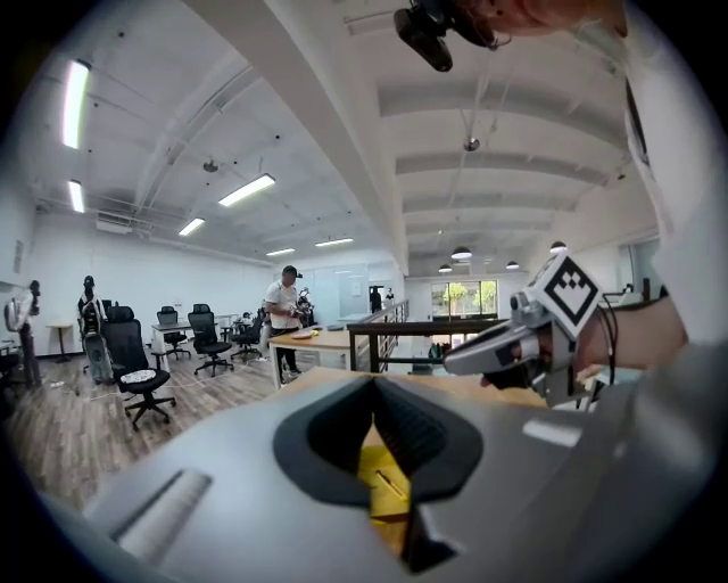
Depth comparison between the person located at column 283, row 325 and the spot at column 240, row 278: which is farther?
[A] the spot at column 240, row 278
[B] the person located at column 283, row 325
A
The person located at column 283, row 325 is how far from the spot at column 476, row 276?
[A] 0.59 m
[B] 2.85 m
[C] 1.30 m
[D] 6.27 m
D
How far is the spot at column 281, row 166 from where the picture was taken?
[A] 2.65 m
[B] 5.10 m
A
